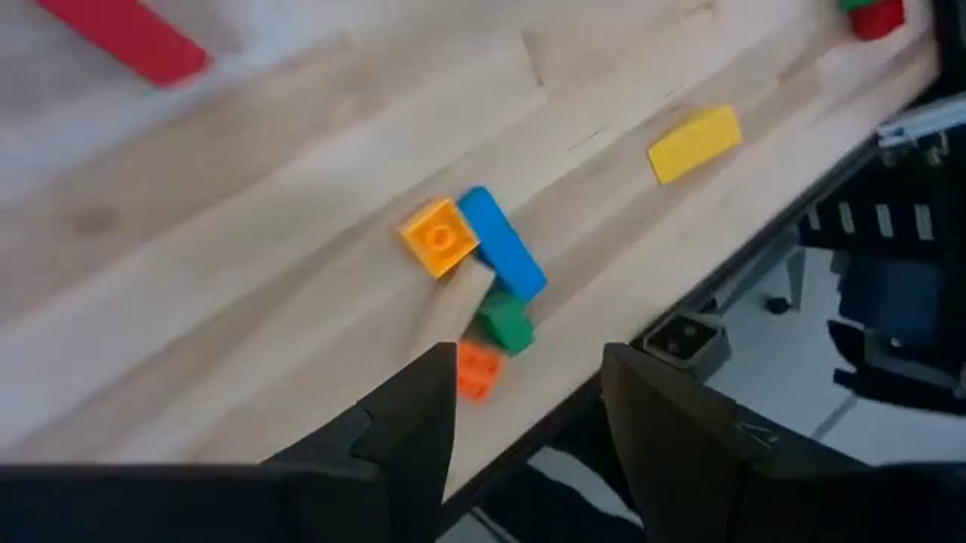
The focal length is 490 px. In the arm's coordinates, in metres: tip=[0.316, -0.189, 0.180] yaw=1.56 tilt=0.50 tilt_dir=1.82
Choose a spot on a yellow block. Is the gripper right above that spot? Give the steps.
Yellow block: at (710, 134)
Where the gripper would land: (350, 245)
Error right in the picture ≈ 0.249 m
Error up in the picture ≈ 0.063 m
Picture right, in the arm's axes = (cos(yaw), sin(yaw)) = (cos(1.56), sin(1.56)) = (0.011, 1.000)
Picture up, in the arm's axes = (-sin(yaw), cos(yaw)) = (-1.000, 0.011)
Move = error right * picture right + error up * picture up = 0.249 * (0.011, 1.000) + 0.063 * (-1.000, 0.011) = (-0.060, 0.250) m
Goal = tip + move = (0.316, -0.189) + (-0.060, 0.250) = (0.256, 0.061) m
Length of the move = sqrt((-0.060)^2 + 0.250^2) = 0.257 m
Lined up (within 0.02 m)? 0.257 >= 0.02, so no
